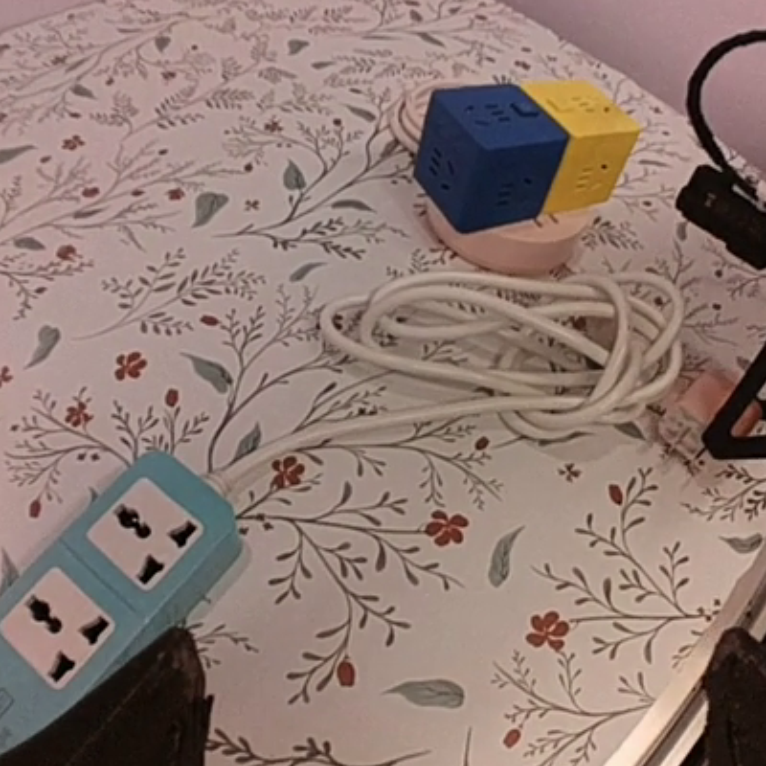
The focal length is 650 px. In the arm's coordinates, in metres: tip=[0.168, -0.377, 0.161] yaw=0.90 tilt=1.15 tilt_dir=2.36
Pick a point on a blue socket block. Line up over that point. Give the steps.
Blue socket block: pixel (491, 148)
Where the gripper would land: (354, 745)
Gap right in the picture ≈ 0.034 m
Gap up in the picture ≈ 0.256 m
Picture right, in the arm's axes = (cos(yaw), sin(yaw)) = (cos(0.90), sin(0.90)) = (0.622, 0.783)
Picture up, in the arm's axes = (-sin(yaw), cos(yaw)) = (-0.783, 0.622)
Move = gap right * picture right + gap up * picture up = 0.034 * (0.622, 0.783) + 0.256 * (-0.783, 0.622) = (-0.179, 0.186) m
New position = tip + move = (0.168, -0.377) + (-0.179, 0.186) = (-0.011, -0.191) m
Length of the move = sqrt((-0.179)^2 + 0.186^2) = 0.258 m
Already lined up (within 0.02 m)? 0.258 >= 0.02, so no
